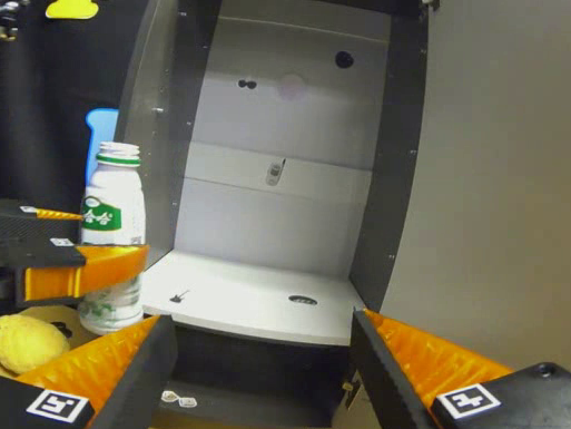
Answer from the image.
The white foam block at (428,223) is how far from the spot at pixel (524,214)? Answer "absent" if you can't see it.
absent
